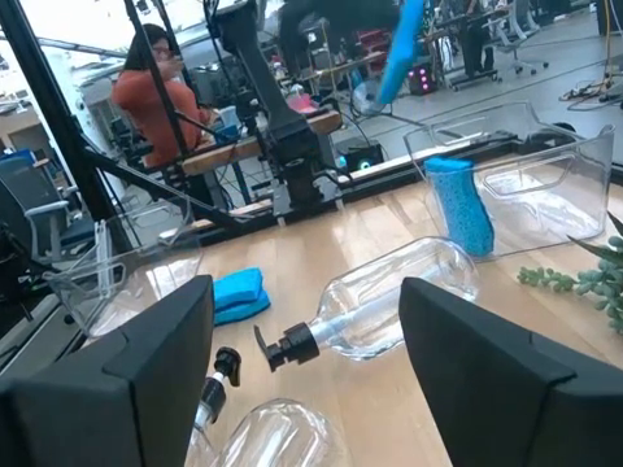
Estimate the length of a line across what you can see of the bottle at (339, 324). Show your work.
Real span ≈ 20.5 cm
Endpoints: (267, 361), (471, 259)
Span in pixels = sqrt((471 - 267)^2 + (361 - 259)^2) = 228 px
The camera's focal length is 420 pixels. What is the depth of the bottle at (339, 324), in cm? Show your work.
Distance from the camera = focal length * real span / span in pixels = 420 * 20.5 / 228 = 37.8 cm
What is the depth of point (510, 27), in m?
4.53
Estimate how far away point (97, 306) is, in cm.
65.9
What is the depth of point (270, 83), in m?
0.73
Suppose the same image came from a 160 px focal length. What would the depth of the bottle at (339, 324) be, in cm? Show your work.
Distance from the camera = focal length * real span / span in pixels = 160 * 20.5 / 228 = 14.4 cm
